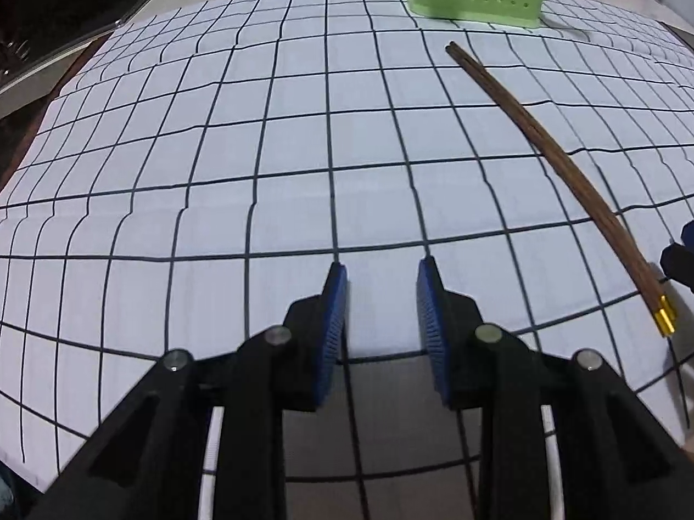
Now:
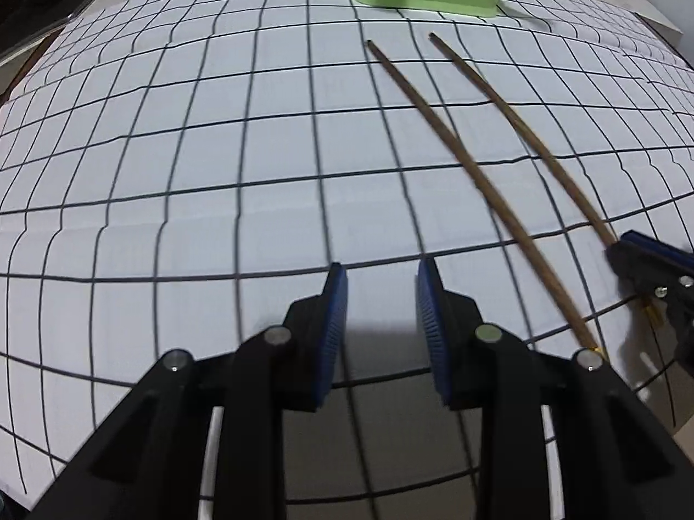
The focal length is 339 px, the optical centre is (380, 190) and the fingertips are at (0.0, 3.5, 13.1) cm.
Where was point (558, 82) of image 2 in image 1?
[601, 86]
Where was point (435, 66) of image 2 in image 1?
[494, 71]
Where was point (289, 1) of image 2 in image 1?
[350, 11]
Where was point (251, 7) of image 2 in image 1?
[313, 15]
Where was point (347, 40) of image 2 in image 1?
[410, 47]
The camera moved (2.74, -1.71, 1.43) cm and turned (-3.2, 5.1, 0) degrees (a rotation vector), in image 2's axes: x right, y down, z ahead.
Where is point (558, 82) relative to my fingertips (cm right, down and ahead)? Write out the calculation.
Same point in image 1: (601, 86)
Lens distortion: too large to triangulate
Estimated depth ≈ 23.8 cm
Right of the camera ≈ 14.4 cm
Down from the camera ≈ -8.8 cm
Offset = (right, down, depth) - fingertips = (14.4, -8.8, 23.8) - (0.0, 3.5, 13.1) = (14.4, -12.3, 10.7) cm
Between the fingers? no
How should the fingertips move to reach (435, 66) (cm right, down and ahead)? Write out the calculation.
Same point in image 1: (494, 71)
Lens distortion: too large to triangulate
Estimated depth ≈ 22.5 cm
Right of the camera ≈ 3.9 cm
Down from the camera ≈ -8.7 cm
Offset = (right, down, depth) - fingertips = (3.9, -8.7, 22.5) - (0.0, 3.5, 13.1) = (3.9, -12.2, 9.4) cm
Between the fingers? no
